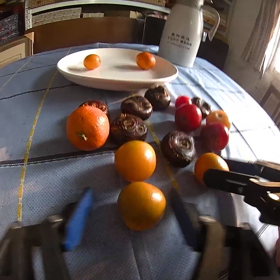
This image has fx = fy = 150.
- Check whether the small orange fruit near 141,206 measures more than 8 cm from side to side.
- Nope.
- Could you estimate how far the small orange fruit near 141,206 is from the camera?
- 9.2 cm.
